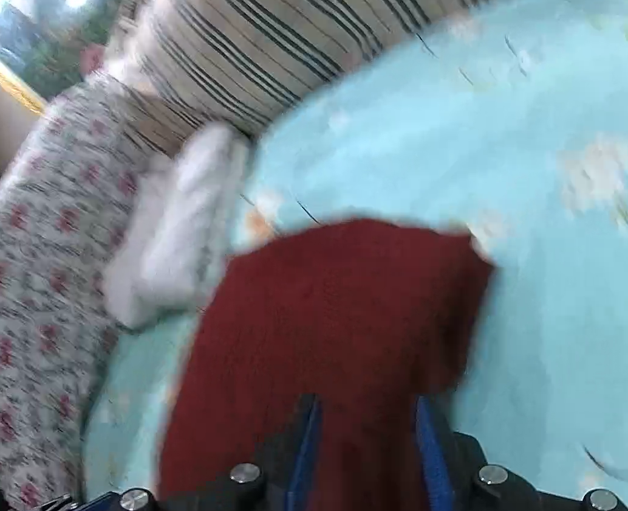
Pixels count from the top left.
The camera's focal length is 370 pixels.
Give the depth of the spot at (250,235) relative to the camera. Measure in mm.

The spot at (250,235) sits about 488 millimetres away.

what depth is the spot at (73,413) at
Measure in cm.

About 52.0 centimetres.

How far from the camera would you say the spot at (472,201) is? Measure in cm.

25.1 centimetres, roughly.

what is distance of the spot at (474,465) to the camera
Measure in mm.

Close to 75 millimetres.

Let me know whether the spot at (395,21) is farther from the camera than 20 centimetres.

yes

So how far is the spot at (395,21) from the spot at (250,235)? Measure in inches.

It's about 12.9 inches.

